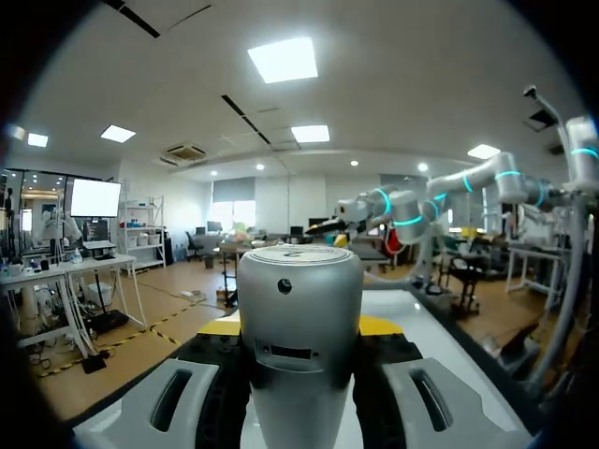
Q1. The spot at (x=455, y=143) is how far from the camera? Answer in feet.
A1. approximately 9.0 ft

Q2. If I'm looking through this camera, how far away is the spot at (x=299, y=397)? Answer in feet.
A2. approximately 0.2 ft

Q3. Which object lies further away from the lens, the spot at (x=158, y=112) or the spot at (x=395, y=335)?
A3. the spot at (x=158, y=112)

